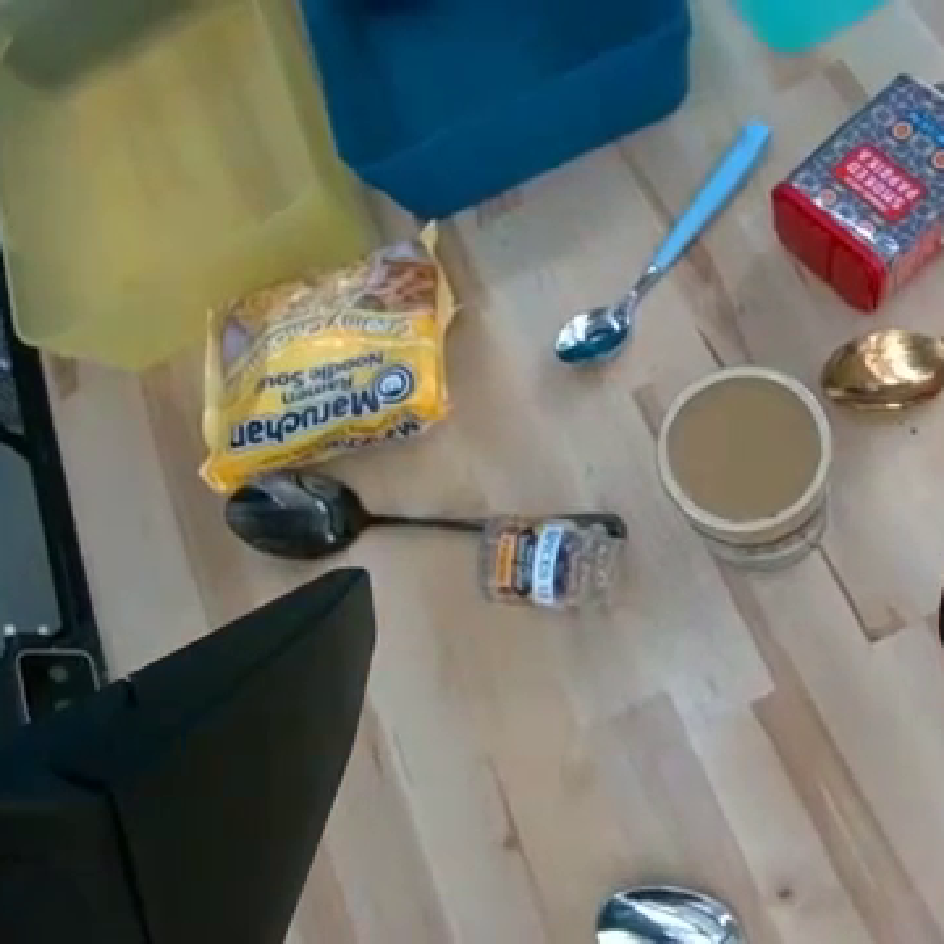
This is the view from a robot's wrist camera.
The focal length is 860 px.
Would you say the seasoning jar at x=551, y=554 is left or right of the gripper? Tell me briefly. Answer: Left, judging by the image.
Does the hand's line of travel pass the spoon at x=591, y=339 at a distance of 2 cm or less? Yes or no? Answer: No.
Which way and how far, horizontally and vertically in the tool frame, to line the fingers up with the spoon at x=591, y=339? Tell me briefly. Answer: You'd move 1.4 cm left and 3.3 cm down.
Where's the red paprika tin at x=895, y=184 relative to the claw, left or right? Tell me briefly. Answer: Looks like right.
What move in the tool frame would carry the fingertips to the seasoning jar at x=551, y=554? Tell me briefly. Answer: You'd move 3.1 cm left, 10.9 cm down and 23.6 cm forward.
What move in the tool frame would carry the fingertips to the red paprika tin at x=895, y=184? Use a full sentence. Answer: The gripper should go 11.7 cm right, 4.0 cm up and 29.1 cm forward.
